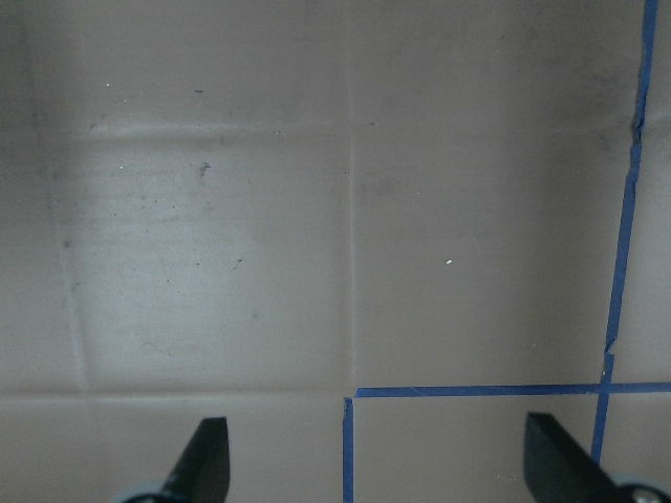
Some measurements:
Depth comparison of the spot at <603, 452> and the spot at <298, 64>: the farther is the spot at <603, 452>.
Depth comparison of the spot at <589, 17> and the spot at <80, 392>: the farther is the spot at <80, 392>.
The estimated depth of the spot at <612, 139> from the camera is 0.395 meters.
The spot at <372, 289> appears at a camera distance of 0.427 meters.
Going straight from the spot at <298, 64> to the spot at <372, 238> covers 0.153 meters.
